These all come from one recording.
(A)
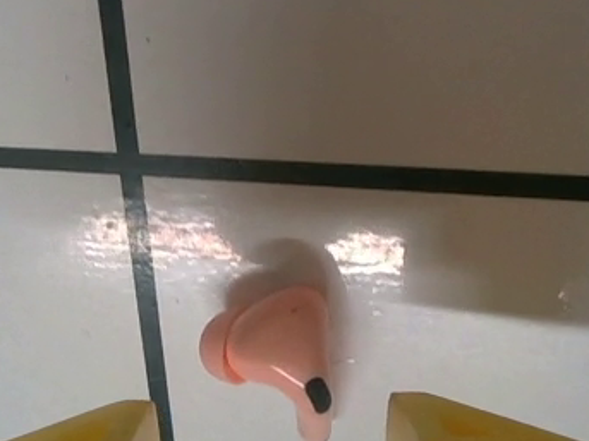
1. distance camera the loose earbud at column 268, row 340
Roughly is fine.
11 cm
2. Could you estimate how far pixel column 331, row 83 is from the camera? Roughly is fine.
10 cm
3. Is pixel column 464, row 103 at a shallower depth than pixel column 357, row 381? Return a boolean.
True
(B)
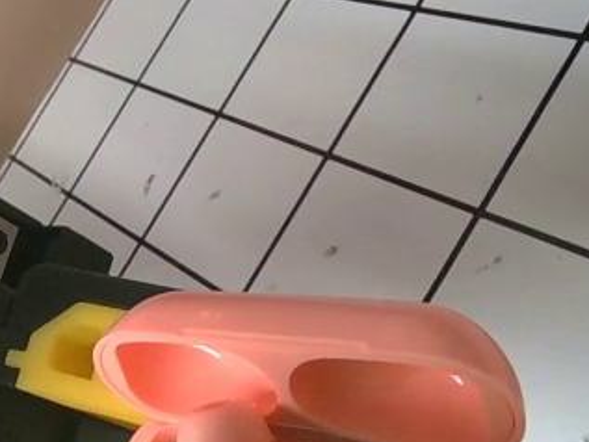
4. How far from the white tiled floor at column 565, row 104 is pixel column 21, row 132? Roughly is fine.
44 cm
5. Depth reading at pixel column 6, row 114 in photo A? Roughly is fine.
11 cm
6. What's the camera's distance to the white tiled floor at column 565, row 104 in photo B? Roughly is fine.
37 cm
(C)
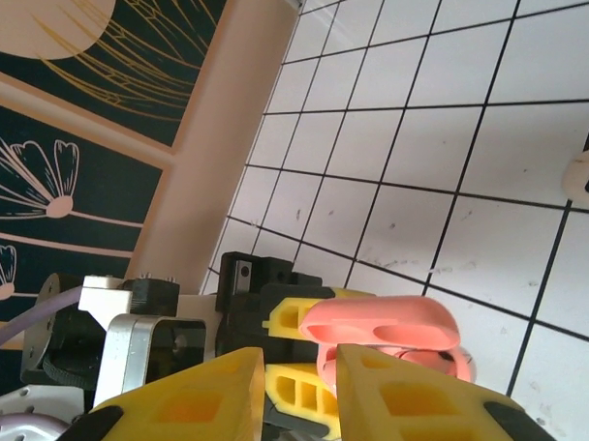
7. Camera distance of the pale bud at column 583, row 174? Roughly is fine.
31 cm
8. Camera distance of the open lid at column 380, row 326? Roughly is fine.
14 cm
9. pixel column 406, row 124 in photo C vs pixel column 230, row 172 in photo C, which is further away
Pixel column 230, row 172 in photo C
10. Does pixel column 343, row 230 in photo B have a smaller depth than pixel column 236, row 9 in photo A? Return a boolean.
False
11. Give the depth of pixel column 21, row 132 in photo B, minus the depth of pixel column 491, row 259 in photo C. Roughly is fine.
26 cm
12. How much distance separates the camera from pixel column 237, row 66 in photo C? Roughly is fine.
74 cm
